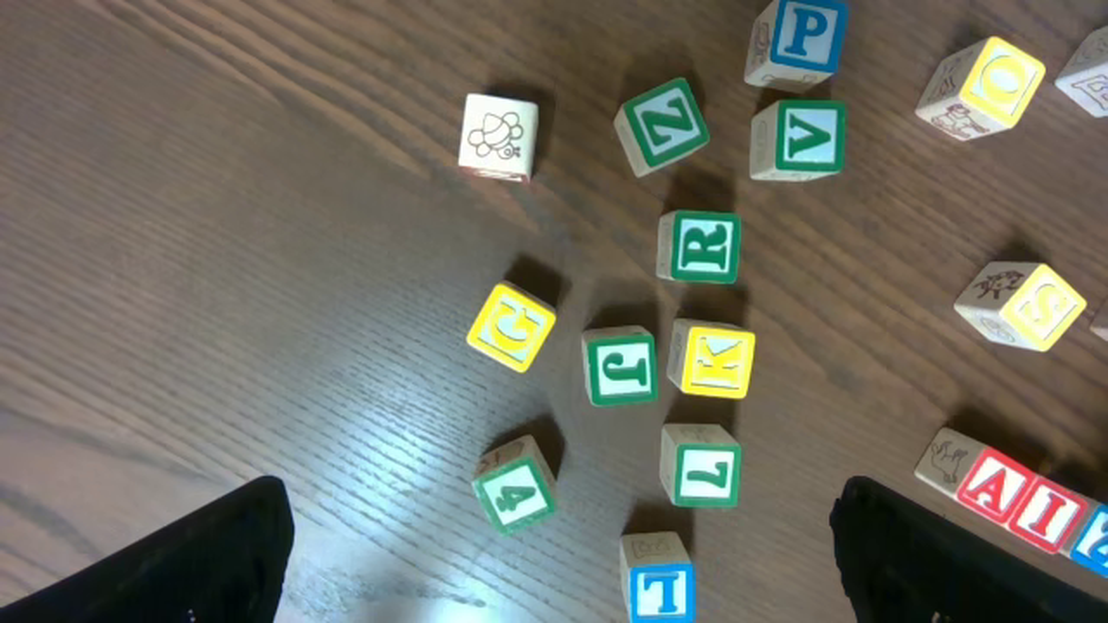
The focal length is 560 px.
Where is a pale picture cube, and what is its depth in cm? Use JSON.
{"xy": [502, 120], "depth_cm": 23.6}
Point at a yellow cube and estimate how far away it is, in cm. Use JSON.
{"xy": [513, 326], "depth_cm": 24.6}
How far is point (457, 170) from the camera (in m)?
0.267
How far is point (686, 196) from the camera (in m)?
0.271
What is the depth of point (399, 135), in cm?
26.5
